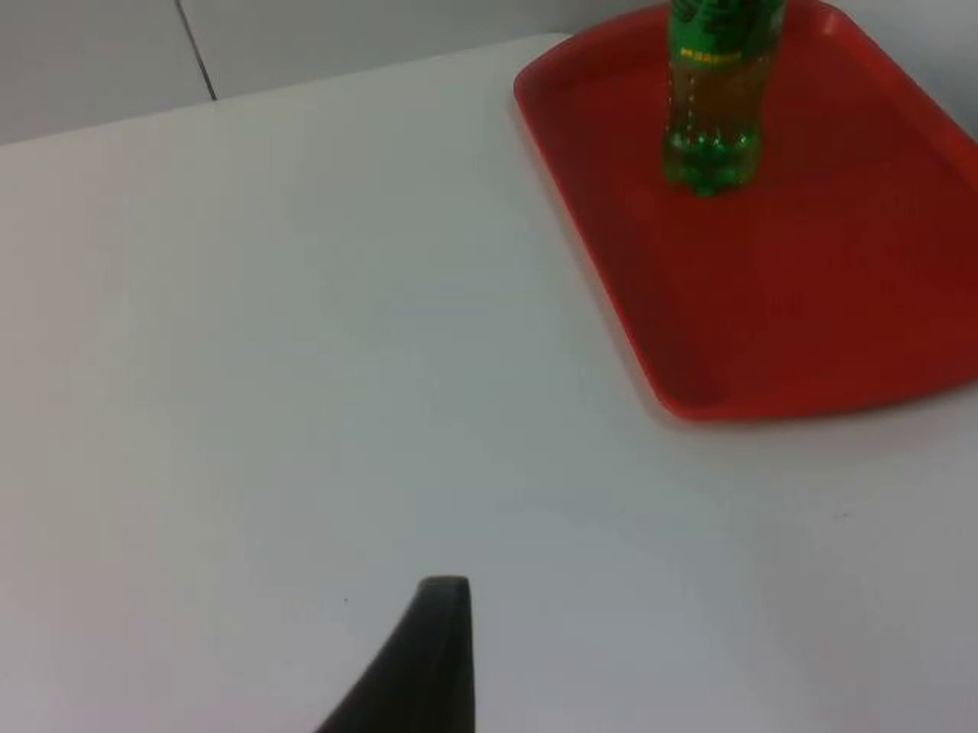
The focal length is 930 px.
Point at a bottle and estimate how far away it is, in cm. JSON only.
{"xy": [722, 38], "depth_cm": 51.1}
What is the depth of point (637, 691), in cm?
40.5
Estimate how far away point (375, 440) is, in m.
0.505
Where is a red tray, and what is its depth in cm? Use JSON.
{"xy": [813, 290], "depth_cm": 54.1}
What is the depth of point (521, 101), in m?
0.663
